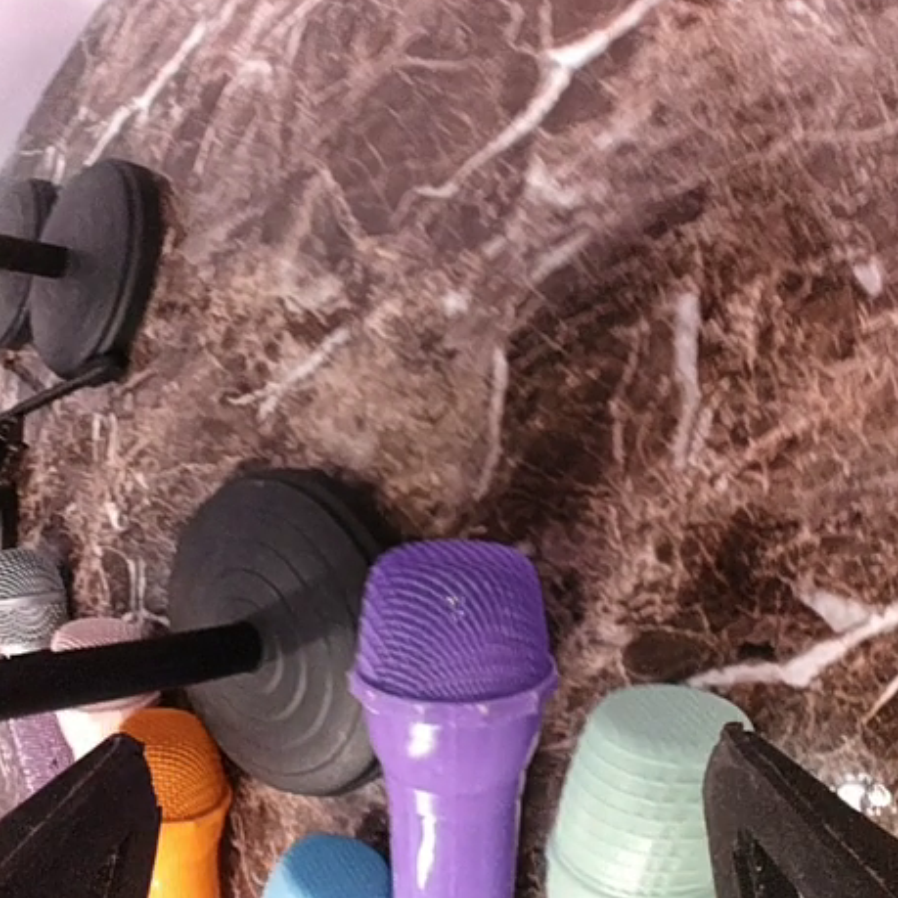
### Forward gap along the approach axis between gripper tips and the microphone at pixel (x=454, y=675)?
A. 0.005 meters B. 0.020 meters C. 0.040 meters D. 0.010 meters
C.

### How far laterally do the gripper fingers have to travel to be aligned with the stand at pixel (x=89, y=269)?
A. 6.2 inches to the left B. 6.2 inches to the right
A.

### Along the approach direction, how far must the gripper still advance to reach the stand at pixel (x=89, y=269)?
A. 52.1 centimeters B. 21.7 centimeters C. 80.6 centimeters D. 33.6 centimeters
B.

